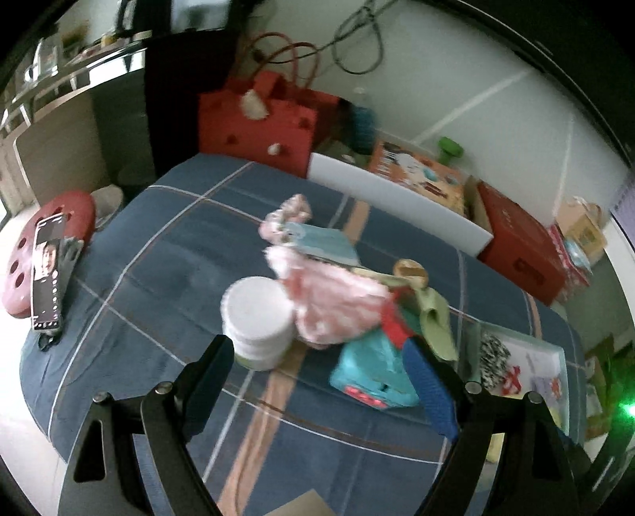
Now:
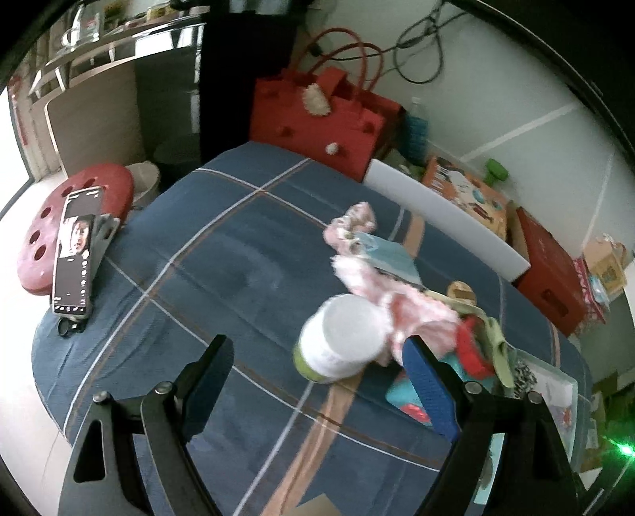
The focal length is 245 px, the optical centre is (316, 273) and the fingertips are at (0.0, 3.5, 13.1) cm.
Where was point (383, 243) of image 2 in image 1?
[317, 230]
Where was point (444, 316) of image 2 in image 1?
[370, 291]
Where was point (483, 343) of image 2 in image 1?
[416, 314]
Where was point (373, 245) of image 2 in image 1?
[301, 232]
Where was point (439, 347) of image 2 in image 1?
[355, 321]
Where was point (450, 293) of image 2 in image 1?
[395, 272]
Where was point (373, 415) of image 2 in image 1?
[316, 400]
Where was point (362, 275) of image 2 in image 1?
[287, 262]
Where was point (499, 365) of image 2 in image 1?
[431, 333]
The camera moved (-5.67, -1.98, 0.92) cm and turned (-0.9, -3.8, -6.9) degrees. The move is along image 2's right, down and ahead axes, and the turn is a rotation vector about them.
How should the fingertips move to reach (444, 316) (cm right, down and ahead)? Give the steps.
Match in image 1: (370, 291)
Lens distortion: too large to triangulate
Depth by eye ≈ 20.1 cm
Right of the camera ≈ 11.8 cm
Down from the camera ≈ 4.0 cm
From the fingertips = (right, down, depth) - fingertips = (11.8, 4.0, 20.1) - (0.0, 3.5, 13.1) = (11.8, 0.5, 7.0) cm
Would the fingertips close on that exact spot? no
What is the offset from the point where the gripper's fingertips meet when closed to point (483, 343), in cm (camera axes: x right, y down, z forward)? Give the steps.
Match in image 1: (416, 314)
Lens distortion: too large to triangulate
Depth by eye ≈ 15.9 cm
Right of the camera ≈ 13.7 cm
Down from the camera ≈ 5.7 cm
From the fingertips = (right, down, depth) - fingertips = (13.7, 5.7, 15.9) - (0.0, 3.5, 13.1) = (13.7, 2.2, 2.8) cm
Would the fingertips close on that exact spot? no
